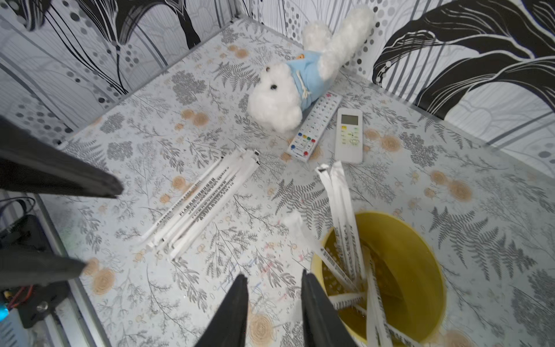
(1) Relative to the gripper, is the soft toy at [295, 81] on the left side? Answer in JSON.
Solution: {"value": false}
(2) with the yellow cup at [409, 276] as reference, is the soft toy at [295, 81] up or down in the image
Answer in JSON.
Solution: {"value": "up"}
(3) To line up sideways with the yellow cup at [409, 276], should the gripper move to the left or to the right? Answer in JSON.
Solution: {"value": "right"}
